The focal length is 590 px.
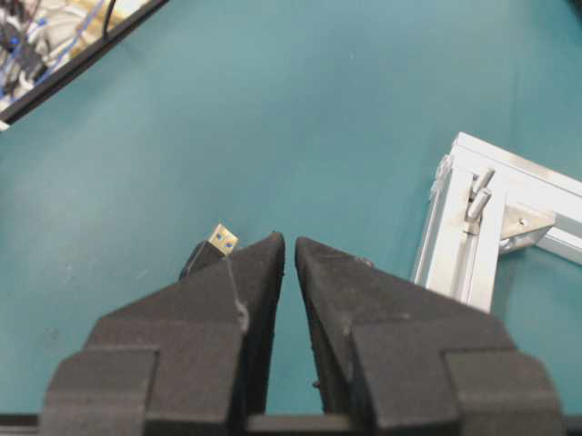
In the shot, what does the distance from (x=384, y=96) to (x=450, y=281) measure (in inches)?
6.06

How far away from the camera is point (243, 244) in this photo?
270mm

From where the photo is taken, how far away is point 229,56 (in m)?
0.357

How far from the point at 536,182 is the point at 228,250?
0.531ft

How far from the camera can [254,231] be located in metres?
0.277

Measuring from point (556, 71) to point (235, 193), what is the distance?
0.917ft

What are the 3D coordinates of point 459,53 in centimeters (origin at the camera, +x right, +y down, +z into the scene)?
(12.2, -12.2, 41.7)

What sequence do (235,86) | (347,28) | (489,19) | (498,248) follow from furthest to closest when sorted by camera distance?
1. (489,19)
2. (347,28)
3. (235,86)
4. (498,248)

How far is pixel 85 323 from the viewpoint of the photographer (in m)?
0.230

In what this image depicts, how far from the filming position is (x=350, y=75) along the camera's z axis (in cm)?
37.2

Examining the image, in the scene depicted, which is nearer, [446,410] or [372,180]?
[446,410]

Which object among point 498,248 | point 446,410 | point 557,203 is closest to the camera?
point 446,410

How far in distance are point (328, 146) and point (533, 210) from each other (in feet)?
0.362

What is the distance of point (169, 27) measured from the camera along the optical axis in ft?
1.186

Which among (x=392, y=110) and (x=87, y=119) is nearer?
(x=87, y=119)

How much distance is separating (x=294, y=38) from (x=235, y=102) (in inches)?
3.20

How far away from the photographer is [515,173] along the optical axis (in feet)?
0.993

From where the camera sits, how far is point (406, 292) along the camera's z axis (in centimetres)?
9.2

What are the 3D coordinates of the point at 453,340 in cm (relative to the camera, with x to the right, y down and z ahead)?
(2.1, 1.4, 7.4)

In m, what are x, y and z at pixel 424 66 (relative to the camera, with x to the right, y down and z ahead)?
(0.092, -0.107, 0.396)

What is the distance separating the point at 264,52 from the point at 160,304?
1.005 ft

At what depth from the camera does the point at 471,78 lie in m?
0.400

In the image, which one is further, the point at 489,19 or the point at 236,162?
the point at 489,19
